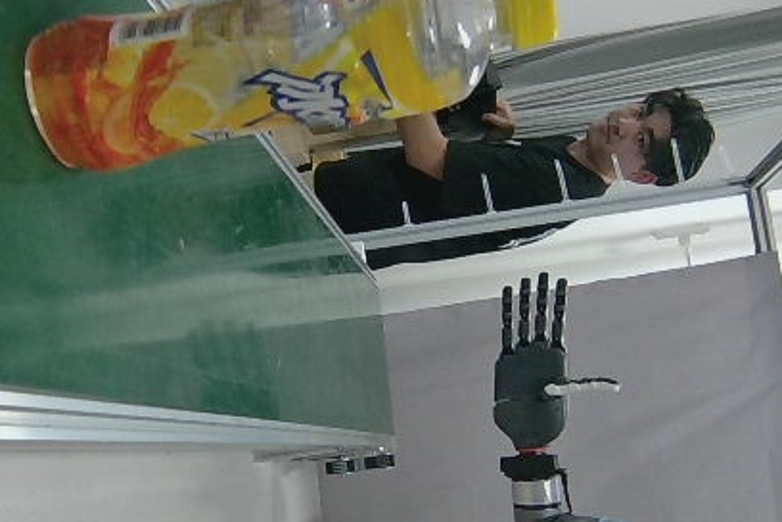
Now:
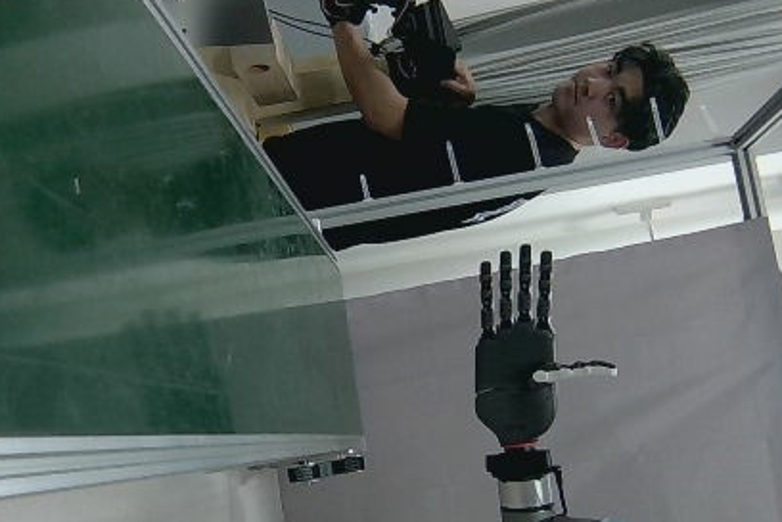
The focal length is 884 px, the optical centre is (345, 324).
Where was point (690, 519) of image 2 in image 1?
out of view
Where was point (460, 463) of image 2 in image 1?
[483, 465]
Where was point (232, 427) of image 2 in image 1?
[278, 416]
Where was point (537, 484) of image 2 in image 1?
[546, 484]
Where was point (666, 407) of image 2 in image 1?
[674, 423]
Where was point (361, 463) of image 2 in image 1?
[391, 460]
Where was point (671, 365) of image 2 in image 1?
[681, 384]
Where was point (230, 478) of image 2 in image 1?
[275, 468]
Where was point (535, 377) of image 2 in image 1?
[547, 389]
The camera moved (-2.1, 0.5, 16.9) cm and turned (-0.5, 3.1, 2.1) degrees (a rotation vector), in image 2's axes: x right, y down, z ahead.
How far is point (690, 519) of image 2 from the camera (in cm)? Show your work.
Match in image 1: out of view, so can't triangulate
Estimated depth ~ 151.0 cm
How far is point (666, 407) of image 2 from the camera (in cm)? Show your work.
Match in image 1: (674, 423)
Lens distortion: small
With the camera's turn undone = (674, 423) rotated by (0.5, -3.1, -2.1) degrees = (623, 402)
Disparity in x = 623 - 666 = -43 px
Pixels from centre = 623 - 345 = 278 px
Depth = (focal length * move right - pixels from centre * move ahead) / disparity = (884 * (-2.1) - 278 * 16.9) / (-43) = (-1856.4 - 4698.2) / (-43) = -6554.6 / (-43) = 152.4 cm
